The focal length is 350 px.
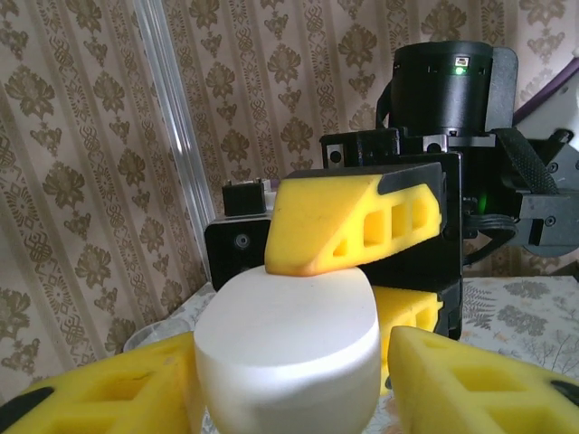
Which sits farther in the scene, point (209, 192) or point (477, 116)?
point (209, 192)

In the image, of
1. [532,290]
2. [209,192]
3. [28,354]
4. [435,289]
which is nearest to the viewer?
[435,289]

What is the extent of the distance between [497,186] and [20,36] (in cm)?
62.3

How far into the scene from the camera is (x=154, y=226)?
0.701 m

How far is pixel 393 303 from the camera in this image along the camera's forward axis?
0.417ft

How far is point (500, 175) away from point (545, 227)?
39 millimetres

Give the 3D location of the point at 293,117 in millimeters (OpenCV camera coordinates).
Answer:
(2, -199, 696)

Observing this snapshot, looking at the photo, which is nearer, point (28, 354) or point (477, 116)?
point (477, 116)

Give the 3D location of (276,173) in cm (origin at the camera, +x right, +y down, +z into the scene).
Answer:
(-3.4, -9.4, 74.4)

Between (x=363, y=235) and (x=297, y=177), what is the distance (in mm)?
28

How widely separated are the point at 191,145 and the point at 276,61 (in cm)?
25.8

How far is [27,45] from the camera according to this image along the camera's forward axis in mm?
498

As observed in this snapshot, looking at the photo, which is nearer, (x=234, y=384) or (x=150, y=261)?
(x=234, y=384)

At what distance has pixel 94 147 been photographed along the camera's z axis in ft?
1.924

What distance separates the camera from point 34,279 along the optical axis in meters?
0.482

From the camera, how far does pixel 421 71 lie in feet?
0.654

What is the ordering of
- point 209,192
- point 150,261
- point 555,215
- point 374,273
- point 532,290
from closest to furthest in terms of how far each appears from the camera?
1. point 374,273
2. point 555,215
3. point 532,290
4. point 150,261
5. point 209,192

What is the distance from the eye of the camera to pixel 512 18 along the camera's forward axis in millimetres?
540

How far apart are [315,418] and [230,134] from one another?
0.734 metres

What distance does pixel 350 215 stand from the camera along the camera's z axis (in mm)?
93

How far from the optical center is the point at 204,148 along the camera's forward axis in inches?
30.75

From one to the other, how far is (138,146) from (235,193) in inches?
22.57

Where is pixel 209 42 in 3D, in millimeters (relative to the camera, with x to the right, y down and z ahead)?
(-167, -351, 703)
